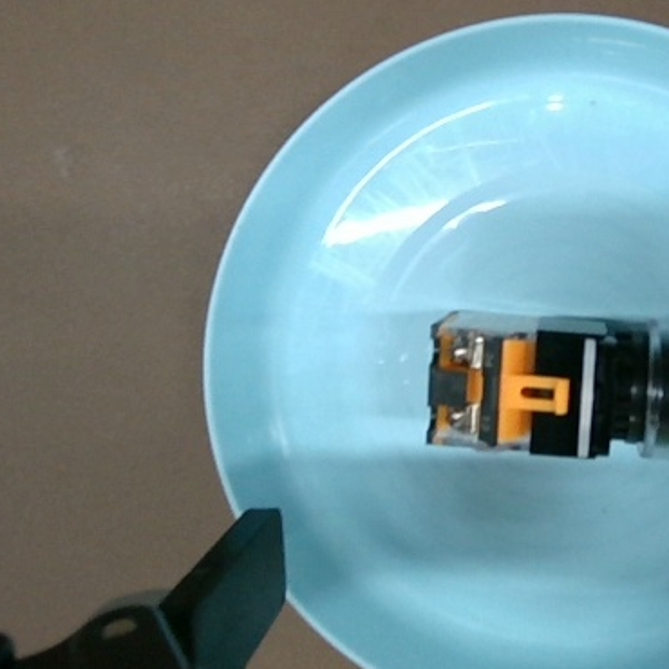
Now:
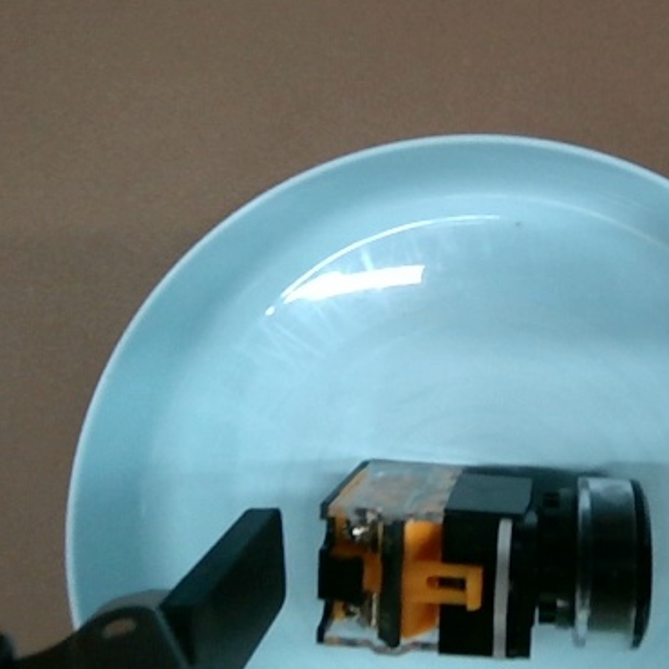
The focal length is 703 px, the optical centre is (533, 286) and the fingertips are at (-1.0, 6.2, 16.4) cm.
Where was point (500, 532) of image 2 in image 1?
[585, 349]
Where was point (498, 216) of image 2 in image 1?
[575, 94]
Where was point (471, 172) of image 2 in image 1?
[553, 53]
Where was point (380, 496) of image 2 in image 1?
[478, 324]
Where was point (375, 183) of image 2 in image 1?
[467, 62]
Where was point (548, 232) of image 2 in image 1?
[620, 109]
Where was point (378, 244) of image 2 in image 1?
[467, 120]
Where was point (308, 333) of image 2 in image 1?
[404, 199]
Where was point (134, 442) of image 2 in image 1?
[256, 294]
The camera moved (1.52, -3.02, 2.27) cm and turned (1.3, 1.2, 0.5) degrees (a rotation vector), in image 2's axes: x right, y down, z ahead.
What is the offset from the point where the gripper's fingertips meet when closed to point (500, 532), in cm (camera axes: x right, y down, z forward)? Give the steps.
In image 1: (585, 349)
Lens distortion: small
Without the rotation = (585, 349) rotated by (-1.3, -1.2, -0.5) degrees = (571, 365)
Shift in y = 365 - 532 = -167 px
Pixels from centre = 365 - 286 = 79 px
Depth = (focal length · move down - pixels from centre · move ahead) / shift = (703 · (-3.02) - 79 · 2.27) / (-167) = (-2123.06 - 179.33) / (-167) = -2302.39 / (-167) = 13.8 cm
Right of the camera = (x - centre x) · depth / focal length = (500 - 533) · 13.8 / 703 = -0.6 cm
Down from the camera = (y - centre y) · depth / focal length = (532 - 286) · 13.8 / 703 = 4.8 cm
Offset = (right, down, depth) - fingertips = (-0.6, 4.8, 13.8) - (-1.0, 6.2, 16.4) = (0.4, -1.4, -2.6) cm
Would closing now pinch that exact spot? maybe
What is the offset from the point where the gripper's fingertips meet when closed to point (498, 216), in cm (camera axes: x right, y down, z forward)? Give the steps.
In image 1: (575, 94)
Lens distortion: small
Without the rotation = (575, 94) rotated by (-1.3, -1.2, -0.5) degrees = (558, 111)
Shift in y = 111 - 216 = -105 px
Pixels from centre = 111 - 286 = -175 px
Depth = (focal length · move down - pixels from centre · move ahead) / shift = (703 · (-3.02) - (-175) · 2.27) / (-105) = (-2123.06 - (-397.25)) / (-105) = -1725.81 / (-105) = 16.4 cm
Right of the camera = (x - centre x) · depth / focal length = (498 - 533) · 16.4 / 703 = -0.8 cm
Down from the camera = (y - centre y) · depth / focal length = (216 - 286) · 16.4 / 703 = -1.6 cm
Offset = (right, down, depth) - fingertips = (-0.8, -1.6, 16.4) - (-1.0, 6.2, 16.4) = (0.2, -7.8, 0.0) cm
Would closing now pinch that exact spot? no
